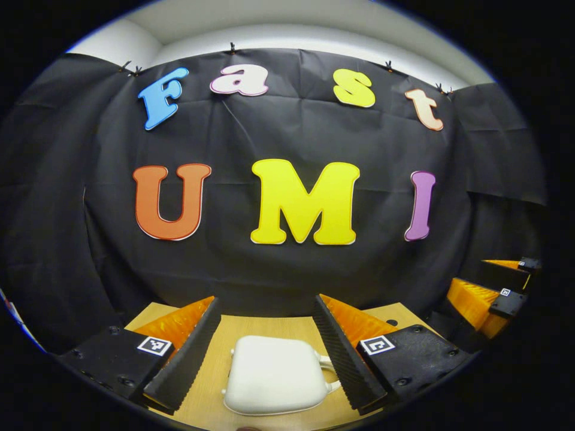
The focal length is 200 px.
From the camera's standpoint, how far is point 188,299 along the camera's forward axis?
1.733 feet

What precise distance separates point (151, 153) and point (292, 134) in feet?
1.550

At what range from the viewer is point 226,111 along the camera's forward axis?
0.511m

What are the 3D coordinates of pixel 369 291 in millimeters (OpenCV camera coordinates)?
(308, 312, 612)

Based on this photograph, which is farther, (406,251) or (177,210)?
(406,251)

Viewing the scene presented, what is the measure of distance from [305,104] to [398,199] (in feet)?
1.597

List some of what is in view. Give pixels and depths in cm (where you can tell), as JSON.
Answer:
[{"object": "small white suitcase", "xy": [272, 383]}, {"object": "wooden table", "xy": [224, 336], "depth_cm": 51.5}]

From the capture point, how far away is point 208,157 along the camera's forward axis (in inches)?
20.70

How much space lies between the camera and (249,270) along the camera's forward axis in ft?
1.784

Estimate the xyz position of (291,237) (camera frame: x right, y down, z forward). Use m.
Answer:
(0.012, 0.073, 0.561)

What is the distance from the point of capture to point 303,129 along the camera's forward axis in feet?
1.775

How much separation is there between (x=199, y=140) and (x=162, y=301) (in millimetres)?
662

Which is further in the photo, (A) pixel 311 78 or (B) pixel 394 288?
(B) pixel 394 288

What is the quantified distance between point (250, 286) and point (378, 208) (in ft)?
1.666

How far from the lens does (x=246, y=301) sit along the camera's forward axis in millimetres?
551

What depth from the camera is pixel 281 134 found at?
533 millimetres

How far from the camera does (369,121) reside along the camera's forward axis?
22.58 inches
